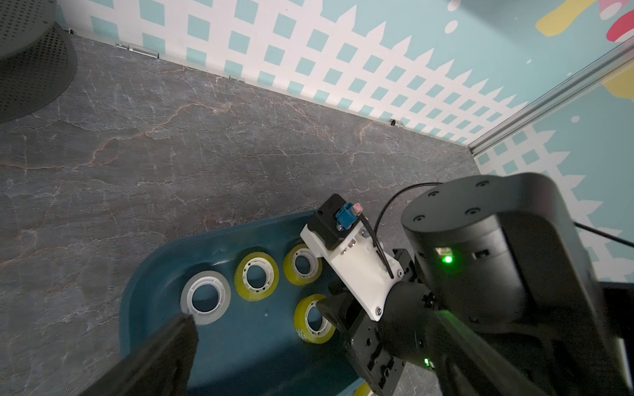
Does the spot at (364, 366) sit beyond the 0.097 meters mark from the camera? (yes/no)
Yes.
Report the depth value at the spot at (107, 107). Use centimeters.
Approx. 28.2 centimeters.
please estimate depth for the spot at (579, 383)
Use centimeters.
Approx. 12.3 centimeters.
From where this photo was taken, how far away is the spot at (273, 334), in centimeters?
Approx. 27.3 centimeters.
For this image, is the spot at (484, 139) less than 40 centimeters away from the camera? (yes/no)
No.
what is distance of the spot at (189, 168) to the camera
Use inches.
Approx. 11.9 inches.
